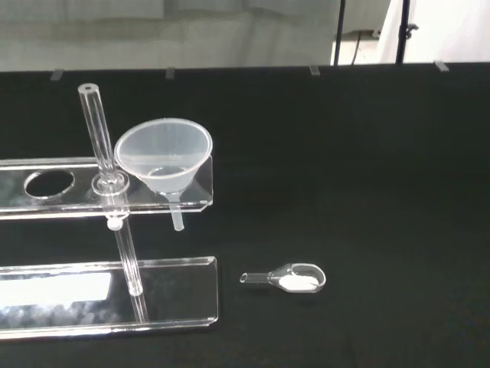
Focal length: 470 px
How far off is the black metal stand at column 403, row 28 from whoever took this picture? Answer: 1260 millimetres
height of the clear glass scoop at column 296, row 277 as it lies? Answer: 19 millimetres
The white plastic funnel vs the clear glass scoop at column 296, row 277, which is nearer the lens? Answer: the white plastic funnel
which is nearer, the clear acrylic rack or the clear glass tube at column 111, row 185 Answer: the clear glass tube
